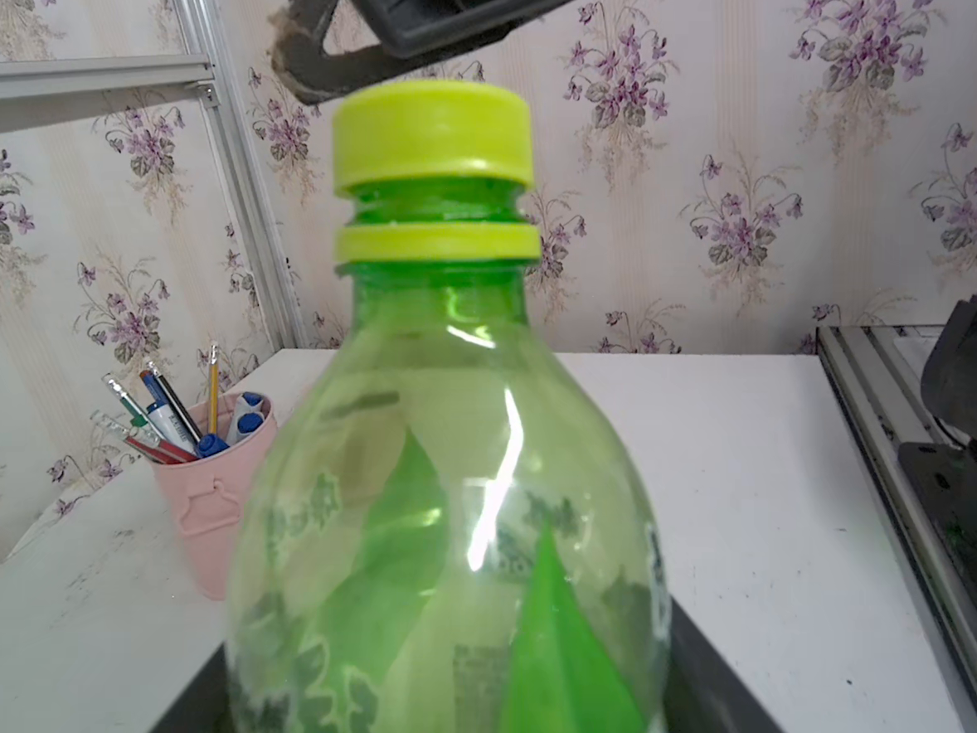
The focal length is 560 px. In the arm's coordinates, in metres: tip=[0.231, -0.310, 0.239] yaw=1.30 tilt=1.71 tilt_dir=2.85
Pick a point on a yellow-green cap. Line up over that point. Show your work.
Yellow-green cap: at (430, 143)
Going straight down, the gripper lands at: (467, 615)
Gap right in the image ≈ 0.006 m, after correcting for the viewing angle (in raw pixels, the point is left of the landing spot)
Gap up in the image ≈ 0.000 m
Image right, in the arm's axes = (cos(yaw), sin(yaw)) = (cos(1.30), sin(1.30)) = (0.267, 0.964)
Image up, in the arm's axes = (-sin(yaw), cos(yaw)) = (-0.964, 0.267)
Move = gap right * image right + gap up * image up = 0.006 * (0.267, 0.964) + 0.000 * (-0.964, 0.267) = (0.002, 0.006) m
Goal = tip + move = (0.231, -0.310) + (0.002, 0.006) = (0.233, -0.304) m
Distance to move = sqrt(0.002^2 + 0.006^2) = 0.006 m
Lined up already (within 0.02 m)? 0.006 < 0.02, so yes
